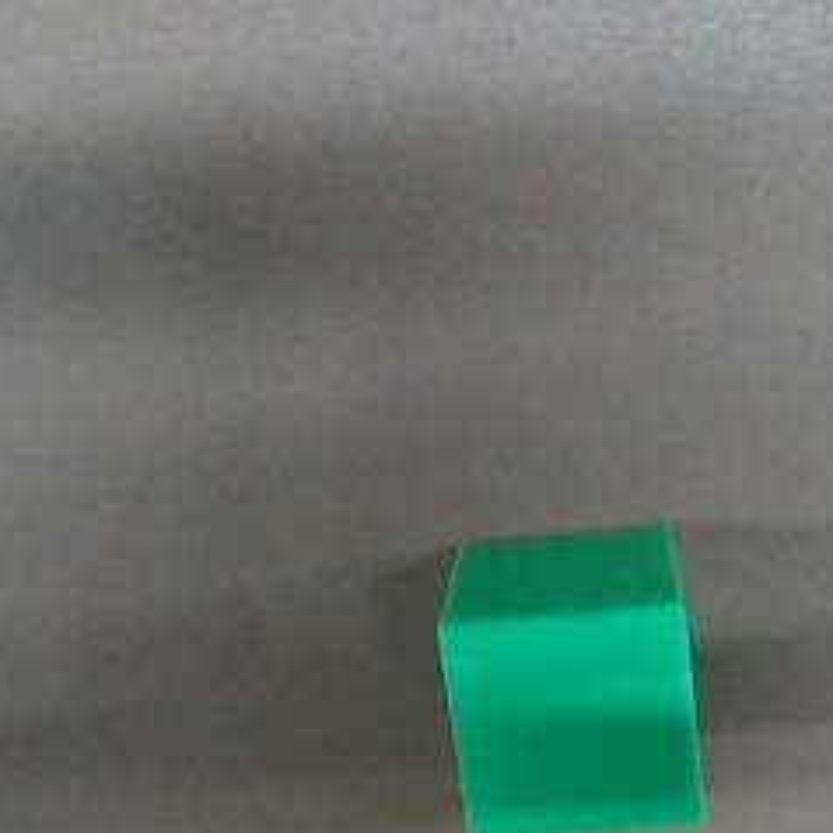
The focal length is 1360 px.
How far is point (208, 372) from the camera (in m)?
0.218
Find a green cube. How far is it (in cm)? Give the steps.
Pixel: (572, 680)
Endpoints: (446, 698), (693, 674)
Size in pixels = √((693 - 446)² + (698 - 674)²) = 248 px
True size ≈ 3.6 cm
Depth = focal length × true size / size in pixels = 1360 × 3.6 / 248 = 19.7 cm
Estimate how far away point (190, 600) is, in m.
0.228
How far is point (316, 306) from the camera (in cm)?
21.5
